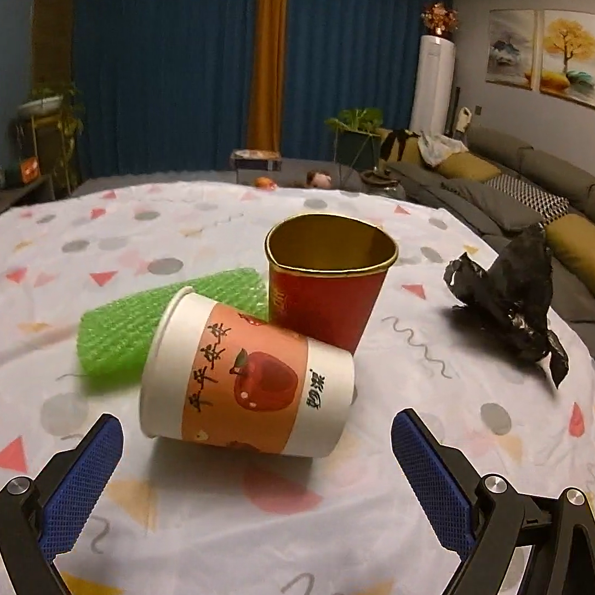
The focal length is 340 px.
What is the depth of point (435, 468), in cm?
7.6
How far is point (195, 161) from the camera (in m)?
2.820
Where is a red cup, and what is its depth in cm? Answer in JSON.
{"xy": [323, 293], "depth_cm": 14.8}
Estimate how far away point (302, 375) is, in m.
0.129
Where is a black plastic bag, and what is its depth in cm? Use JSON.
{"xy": [509, 295], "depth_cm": 23.7}
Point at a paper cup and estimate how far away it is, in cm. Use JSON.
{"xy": [226, 379], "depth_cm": 12.3}
